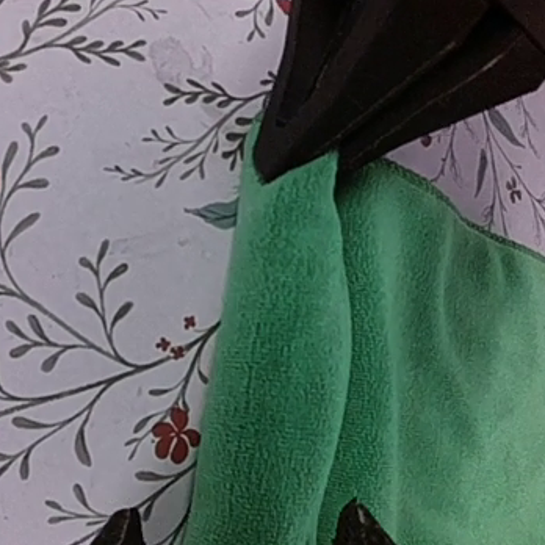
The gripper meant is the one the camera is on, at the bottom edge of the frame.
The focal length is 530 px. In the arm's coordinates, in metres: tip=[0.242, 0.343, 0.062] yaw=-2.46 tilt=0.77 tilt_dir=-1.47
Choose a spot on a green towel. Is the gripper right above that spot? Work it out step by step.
Green towel: pixel (406, 367)
Going straight down, the gripper lands at: (146, 475)
Error right in the image ≈ 0.086 m
Error up in the image ≈ 0.028 m
Image right, in the arm's axes = (cos(yaw), sin(yaw)) = (cos(-2.46), sin(-2.46)) = (-0.777, -0.630)
Image up, in the arm's axes = (-sin(yaw), cos(yaw)) = (0.630, -0.777)
Move = error right × image right + error up × image up = 0.086 × (-0.777, -0.630) + 0.028 × (0.630, -0.777) = (-0.049, -0.076) m
Goal = tip + move = (0.242, 0.343) + (-0.049, -0.076) = (0.193, 0.267) m
Distance to move = √((-0.049)² + (-0.076)²) = 0.090 m
Lined up (within 0.02 m)? 0.090 ≥ 0.02, so no
